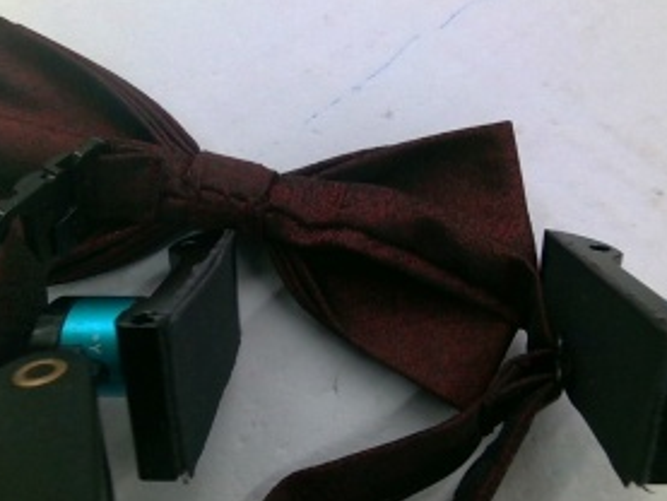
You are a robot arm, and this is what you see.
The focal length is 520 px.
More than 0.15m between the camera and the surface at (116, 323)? Nope
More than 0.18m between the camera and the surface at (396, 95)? Nope
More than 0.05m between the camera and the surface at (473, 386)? Yep
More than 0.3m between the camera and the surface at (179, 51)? Nope
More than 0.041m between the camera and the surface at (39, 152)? Yep
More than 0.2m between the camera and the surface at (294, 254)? Nope
